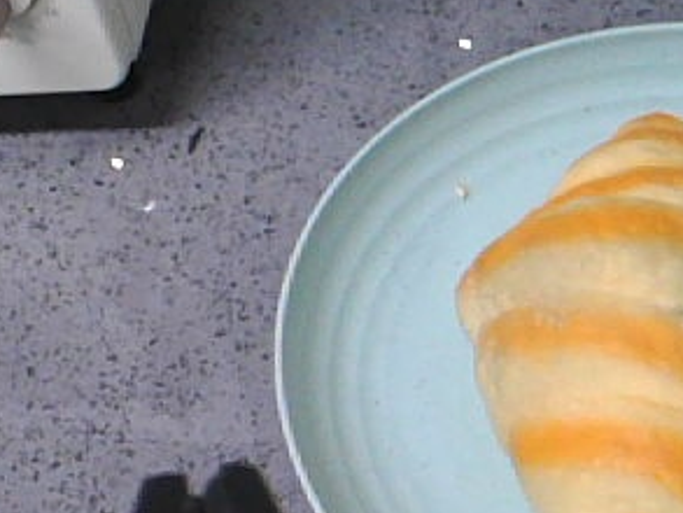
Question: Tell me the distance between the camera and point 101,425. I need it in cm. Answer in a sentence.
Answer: It's roughly 31.1 centimetres from the lens.

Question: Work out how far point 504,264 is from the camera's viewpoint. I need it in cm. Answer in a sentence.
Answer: I'd estimate 27.6 centimetres.

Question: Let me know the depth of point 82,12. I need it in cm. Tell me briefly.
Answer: Somewhere near 32.6 centimetres.

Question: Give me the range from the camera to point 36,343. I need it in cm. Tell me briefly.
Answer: Roughly 33.0 centimetres from the viewpoint.

